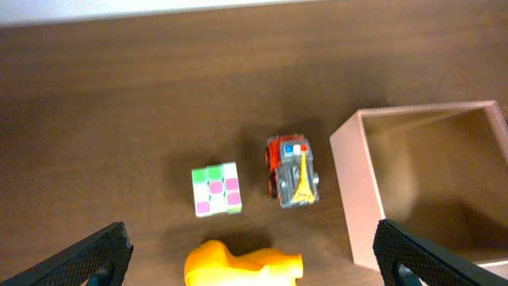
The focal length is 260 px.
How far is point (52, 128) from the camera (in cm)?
38.9
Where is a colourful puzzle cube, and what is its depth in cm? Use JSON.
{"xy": [217, 199], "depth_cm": 31.6}
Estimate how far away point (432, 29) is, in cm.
49.7
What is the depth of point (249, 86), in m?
0.433
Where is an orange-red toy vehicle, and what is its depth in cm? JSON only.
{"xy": [294, 179], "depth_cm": 31.8}
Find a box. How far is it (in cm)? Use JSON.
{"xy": [421, 155], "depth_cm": 40.9}
